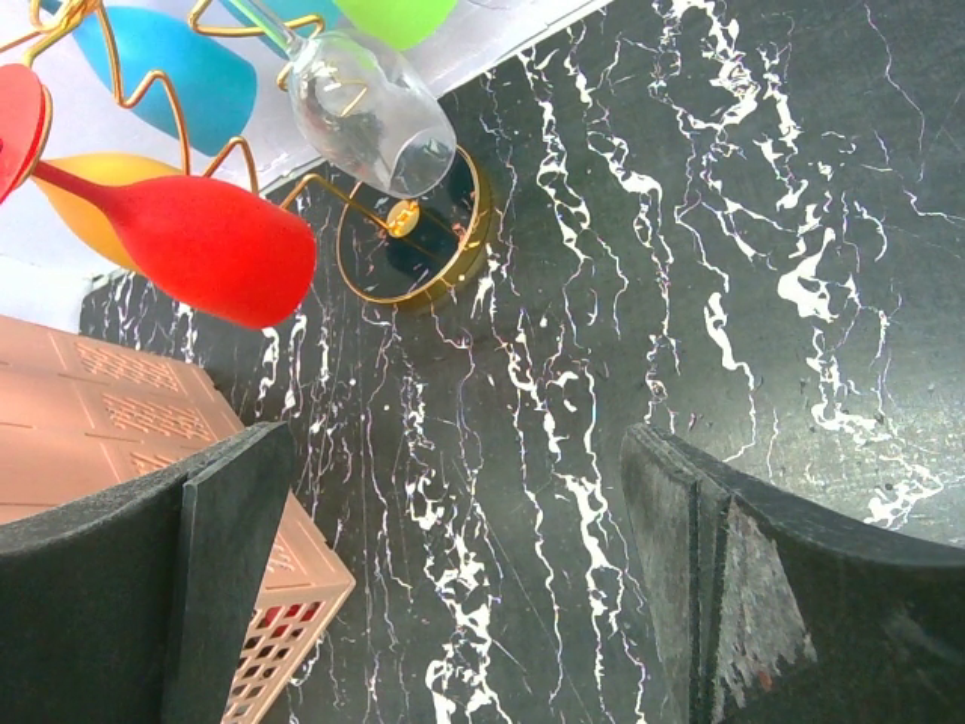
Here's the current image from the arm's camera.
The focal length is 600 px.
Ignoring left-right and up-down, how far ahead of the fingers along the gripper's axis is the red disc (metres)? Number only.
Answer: 0.153
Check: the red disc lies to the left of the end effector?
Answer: yep
